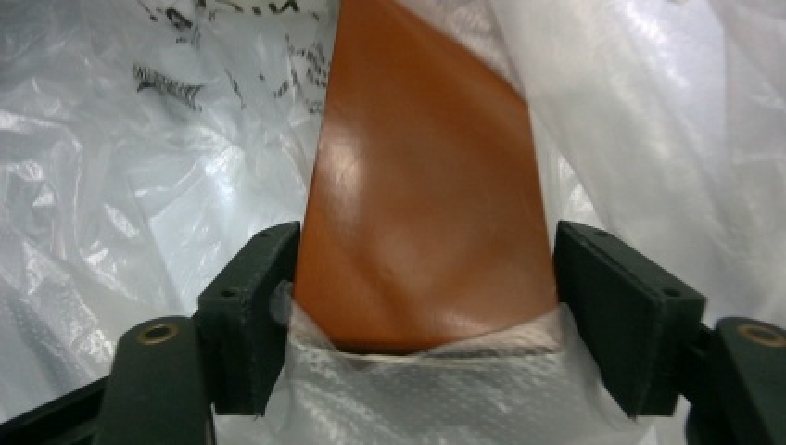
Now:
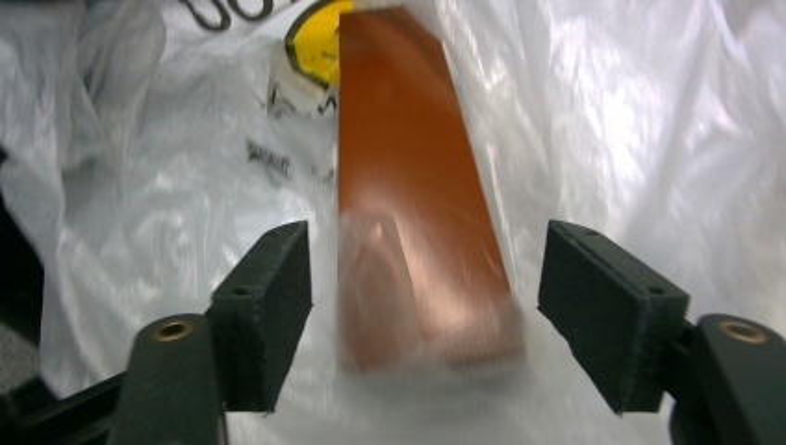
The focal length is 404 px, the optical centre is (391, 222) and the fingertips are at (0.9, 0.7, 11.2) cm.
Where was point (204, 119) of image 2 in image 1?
[67, 39]
